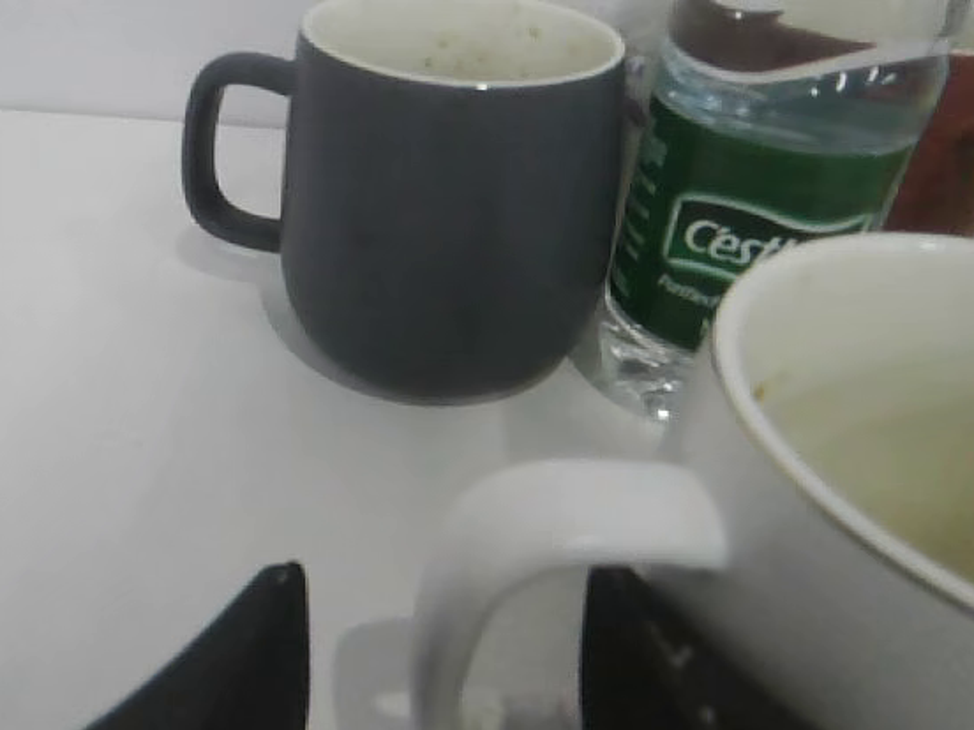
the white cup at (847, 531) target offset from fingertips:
right 0.037 metres, up 0.031 metres, back 0.029 metres
